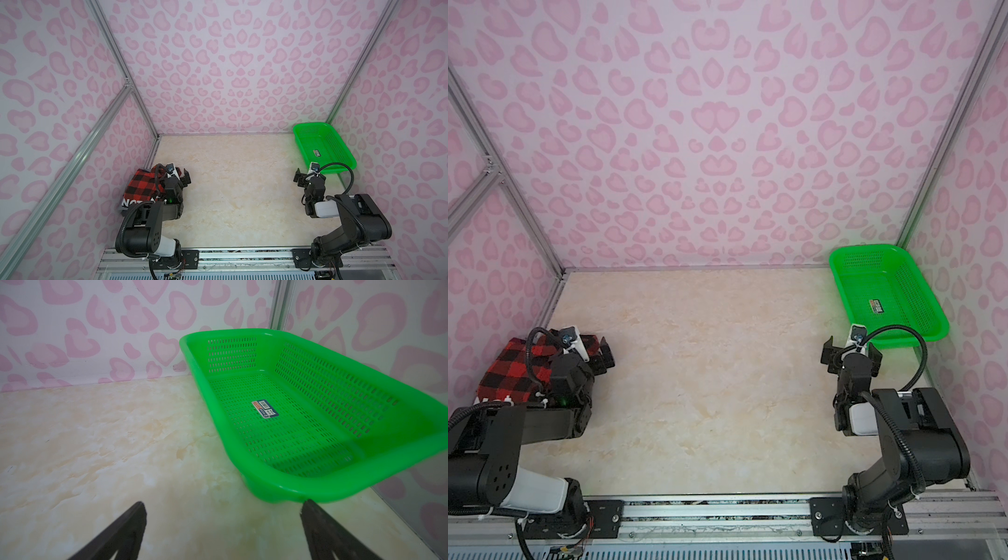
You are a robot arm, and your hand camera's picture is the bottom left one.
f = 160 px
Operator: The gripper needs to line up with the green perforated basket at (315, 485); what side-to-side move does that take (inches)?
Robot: 2.5 inches to the right
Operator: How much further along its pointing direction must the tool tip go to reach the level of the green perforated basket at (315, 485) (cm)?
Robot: 1.4 centimetres
